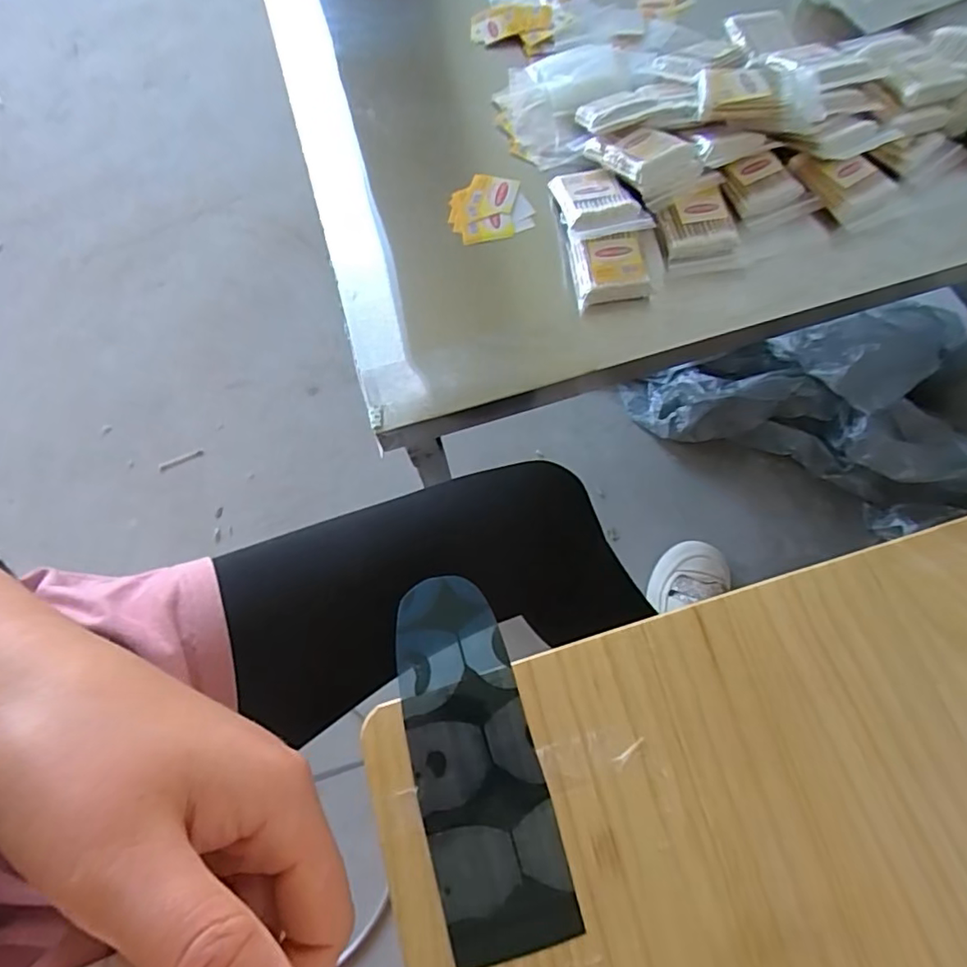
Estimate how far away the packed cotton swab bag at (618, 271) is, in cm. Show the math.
Edges: (567, 262), (660, 262)
Physical span ≈ 7.5 cm
Span in the image = 660 - 567 = 93 px
Focal length ≈ 570 px
Depth = focal length · physical span / span in the image = 570 · 7.5 / 93 = 46.0 cm
